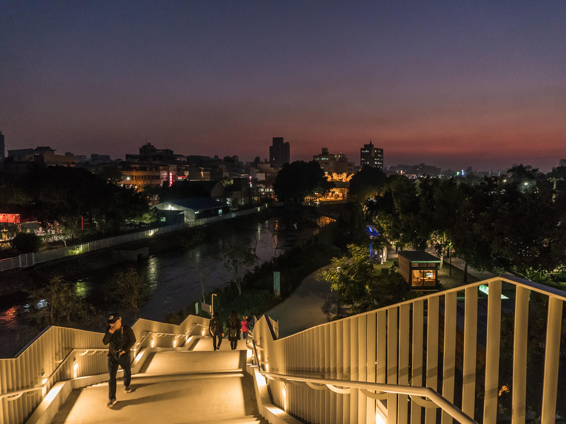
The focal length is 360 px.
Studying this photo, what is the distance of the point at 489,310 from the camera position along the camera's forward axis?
186cm

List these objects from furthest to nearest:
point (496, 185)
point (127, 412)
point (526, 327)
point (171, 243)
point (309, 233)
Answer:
point (309, 233)
point (171, 243)
point (496, 185)
point (127, 412)
point (526, 327)

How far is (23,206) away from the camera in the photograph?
2686 cm

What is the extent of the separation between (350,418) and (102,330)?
12814mm

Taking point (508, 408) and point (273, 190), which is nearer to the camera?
point (508, 408)

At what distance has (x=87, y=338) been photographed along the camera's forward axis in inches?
237

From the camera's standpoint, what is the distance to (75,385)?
17.6ft

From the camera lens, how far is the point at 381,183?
61.5 m

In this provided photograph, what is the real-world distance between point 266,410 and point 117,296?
659 inches

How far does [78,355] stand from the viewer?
5.75 m

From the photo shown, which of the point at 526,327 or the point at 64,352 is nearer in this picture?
the point at 526,327

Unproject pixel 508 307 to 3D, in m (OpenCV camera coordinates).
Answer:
(7.71, 3.26, 12.18)

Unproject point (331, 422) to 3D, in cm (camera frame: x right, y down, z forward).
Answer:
(46, 198, 339)

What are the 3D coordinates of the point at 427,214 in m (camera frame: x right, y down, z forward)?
(8.13, 0.17, 20.14)

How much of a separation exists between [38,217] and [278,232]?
27946 millimetres

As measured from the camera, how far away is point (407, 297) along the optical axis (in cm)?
1357

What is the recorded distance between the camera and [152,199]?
192ft

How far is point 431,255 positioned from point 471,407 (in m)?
17.0

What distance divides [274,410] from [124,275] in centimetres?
1386

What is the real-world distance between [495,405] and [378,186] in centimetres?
6110

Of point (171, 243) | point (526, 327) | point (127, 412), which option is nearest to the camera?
point (526, 327)

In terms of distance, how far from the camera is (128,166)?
79109mm

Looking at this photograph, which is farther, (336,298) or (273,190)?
(273,190)
